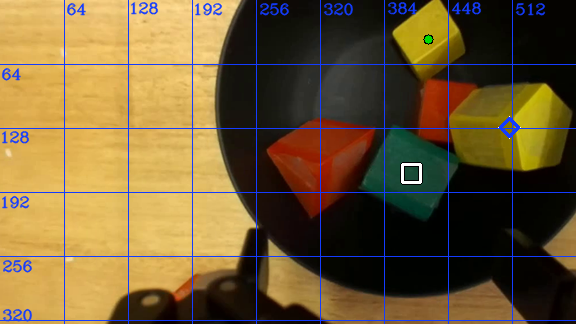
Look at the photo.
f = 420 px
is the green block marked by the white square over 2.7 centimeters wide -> yes
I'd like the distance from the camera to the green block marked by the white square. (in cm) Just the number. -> 22.1
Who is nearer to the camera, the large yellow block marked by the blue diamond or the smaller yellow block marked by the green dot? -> large yellow block
